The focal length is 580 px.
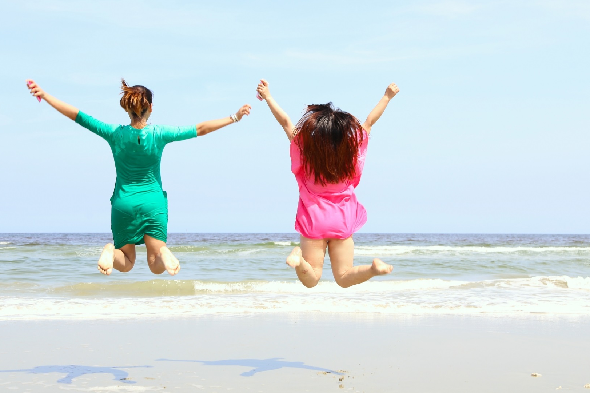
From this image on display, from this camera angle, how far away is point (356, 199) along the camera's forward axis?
5.10m

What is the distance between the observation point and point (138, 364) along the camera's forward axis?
226 inches

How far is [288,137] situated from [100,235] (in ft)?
224

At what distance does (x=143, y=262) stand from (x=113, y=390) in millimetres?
14607

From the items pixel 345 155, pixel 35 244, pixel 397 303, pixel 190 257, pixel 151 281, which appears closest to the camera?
pixel 345 155

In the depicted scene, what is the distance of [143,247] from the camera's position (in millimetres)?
29197

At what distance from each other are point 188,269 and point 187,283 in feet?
13.6

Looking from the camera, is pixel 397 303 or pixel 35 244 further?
pixel 35 244

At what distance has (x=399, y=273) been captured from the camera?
16.2 metres

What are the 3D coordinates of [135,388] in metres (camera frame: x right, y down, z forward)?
(-1.35, 1.63, 4.91)

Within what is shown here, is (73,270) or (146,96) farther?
(73,270)

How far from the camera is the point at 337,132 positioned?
479 centimetres

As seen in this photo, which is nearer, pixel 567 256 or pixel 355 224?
pixel 355 224

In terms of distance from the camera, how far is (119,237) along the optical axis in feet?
16.8

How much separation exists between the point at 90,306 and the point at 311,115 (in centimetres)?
650

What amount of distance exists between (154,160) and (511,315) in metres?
6.33

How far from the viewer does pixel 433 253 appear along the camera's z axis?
27.1 m

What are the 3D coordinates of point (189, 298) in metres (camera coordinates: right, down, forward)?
(-1.95, 1.88, 10.69)

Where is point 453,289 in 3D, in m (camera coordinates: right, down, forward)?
(3.40, 2.01, 12.33)

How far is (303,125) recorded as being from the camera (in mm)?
4919

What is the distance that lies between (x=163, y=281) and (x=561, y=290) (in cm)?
876

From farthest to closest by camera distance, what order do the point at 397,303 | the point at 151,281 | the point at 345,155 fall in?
the point at 151,281, the point at 397,303, the point at 345,155

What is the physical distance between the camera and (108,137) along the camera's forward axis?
5042mm
